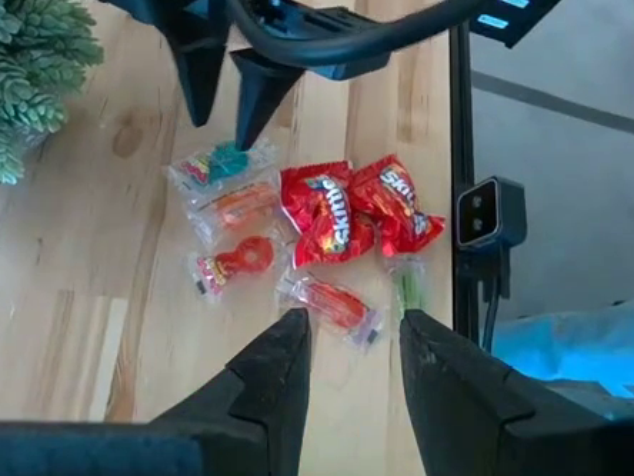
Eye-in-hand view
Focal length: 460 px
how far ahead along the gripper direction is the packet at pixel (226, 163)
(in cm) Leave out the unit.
23.5
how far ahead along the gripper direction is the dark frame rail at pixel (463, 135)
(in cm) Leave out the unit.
31.9
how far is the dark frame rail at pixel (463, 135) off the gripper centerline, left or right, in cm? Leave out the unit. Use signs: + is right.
11.7
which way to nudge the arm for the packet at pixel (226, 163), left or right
left
